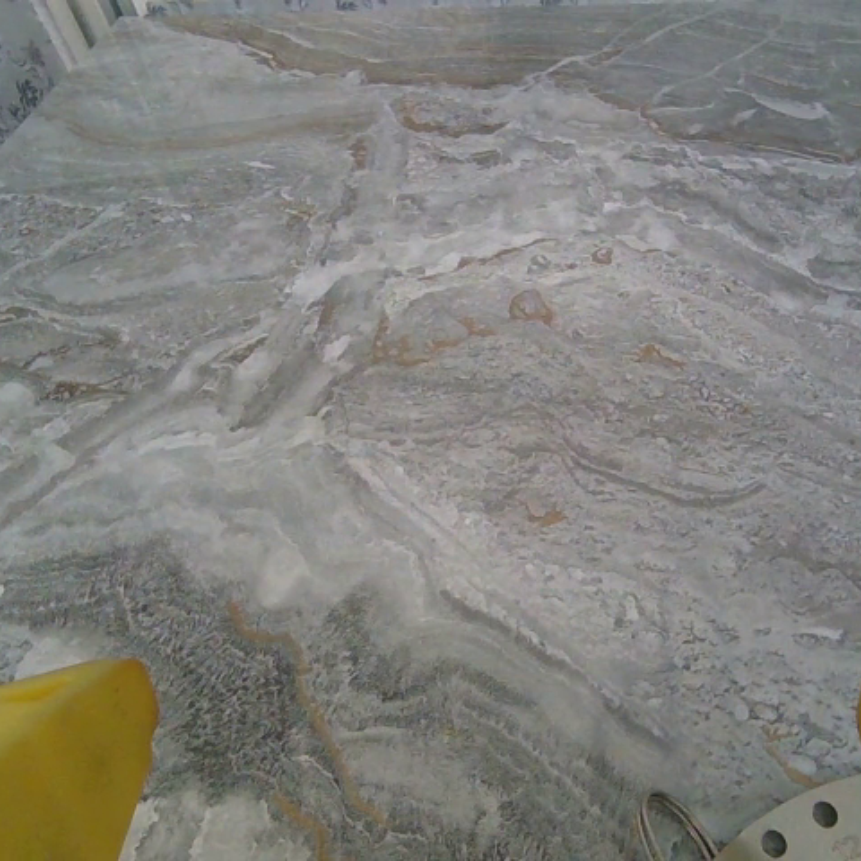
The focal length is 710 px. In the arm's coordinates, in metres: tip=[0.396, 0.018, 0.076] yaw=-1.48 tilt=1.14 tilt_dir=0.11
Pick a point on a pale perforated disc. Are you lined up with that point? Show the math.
Pale perforated disc: pixel (817, 827)
Where the gripper would land if it went straight down: (513, 798)
Error right in the picture ≈ 0.057 m
Error up in the picture ≈ -0.005 m
Picture right, in the arm's axes = (cos(yaw), sin(yaw)) = (cos(-1.48), sin(-1.48)) = (0.091, -0.996)
Picture up, in the arm's axes = (-sin(yaw), cos(yaw)) = (0.996, 0.091)
Move = error right · picture right + error up · picture up = 0.057 · (0.091, -0.996) + (-0.005) · (0.996, 0.091) = (0.000, -0.057) m
Target = tip + move = (0.396, 0.018) + (0.000, -0.057) = (0.396, -0.039) m
Distance to move = √(0.000² + (-0.057)²) = 0.057 m
Lined up (within 0.02 m)? 0.057 ≥ 0.02, so no
